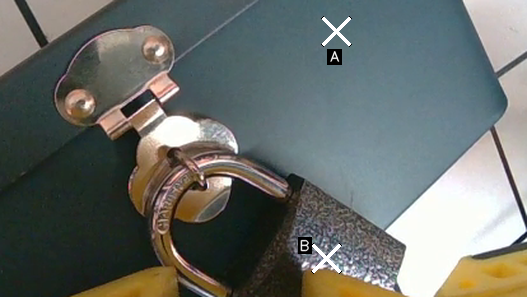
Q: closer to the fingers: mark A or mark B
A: mark B
